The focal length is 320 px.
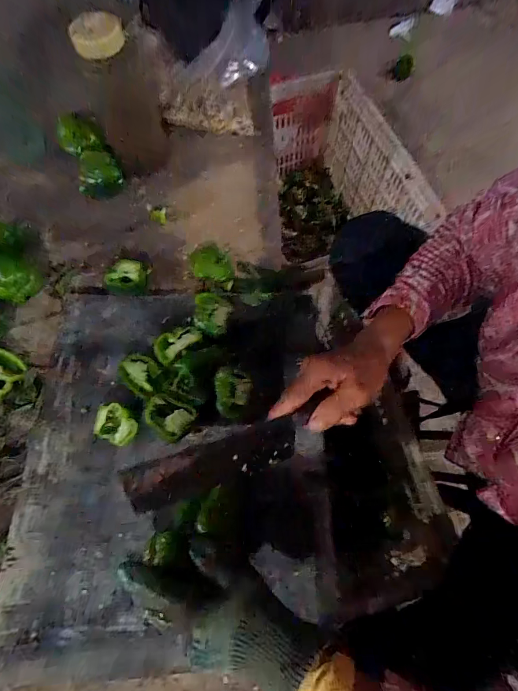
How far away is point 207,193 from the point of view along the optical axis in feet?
2.048

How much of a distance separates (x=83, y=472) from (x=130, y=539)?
0.099 metres

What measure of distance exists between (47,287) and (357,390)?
48.6 cm

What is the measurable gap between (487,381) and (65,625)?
1.667 feet

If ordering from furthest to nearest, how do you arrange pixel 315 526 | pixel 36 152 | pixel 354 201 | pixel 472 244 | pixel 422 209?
pixel 354 201
pixel 422 209
pixel 36 152
pixel 315 526
pixel 472 244

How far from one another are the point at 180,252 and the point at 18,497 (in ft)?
1.322

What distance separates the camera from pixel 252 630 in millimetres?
257

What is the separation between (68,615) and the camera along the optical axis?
0.347 m

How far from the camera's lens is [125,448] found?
402mm

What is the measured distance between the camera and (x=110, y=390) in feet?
1.434

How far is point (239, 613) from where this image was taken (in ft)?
0.868

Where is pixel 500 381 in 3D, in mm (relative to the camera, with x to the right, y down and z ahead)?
(216, 32, 289)

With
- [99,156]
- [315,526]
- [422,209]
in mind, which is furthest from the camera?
[422,209]

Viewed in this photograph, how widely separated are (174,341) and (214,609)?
11.32 inches

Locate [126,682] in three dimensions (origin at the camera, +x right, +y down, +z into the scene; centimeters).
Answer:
(-13.8, 35.3, 33.7)

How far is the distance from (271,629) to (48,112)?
31.13 inches

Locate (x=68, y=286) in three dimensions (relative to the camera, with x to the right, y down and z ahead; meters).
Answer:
(-0.302, -0.094, 0.511)

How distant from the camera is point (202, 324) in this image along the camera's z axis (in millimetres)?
429

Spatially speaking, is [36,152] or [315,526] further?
[36,152]

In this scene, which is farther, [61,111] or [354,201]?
[354,201]

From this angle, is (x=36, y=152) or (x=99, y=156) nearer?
(x=99, y=156)

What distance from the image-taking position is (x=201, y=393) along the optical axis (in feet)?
1.353

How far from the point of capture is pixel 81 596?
354mm
